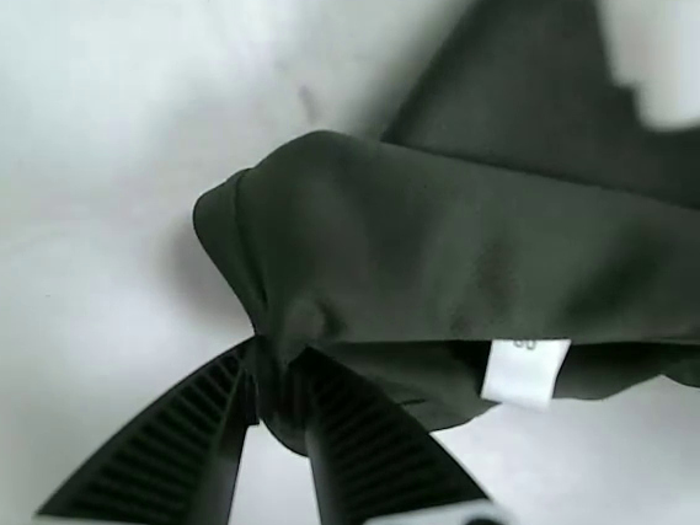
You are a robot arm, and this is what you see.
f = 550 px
The span of the white tag from edge to edge is 2 cm.
The z-distance from the camera to the white tag is 16 cm.
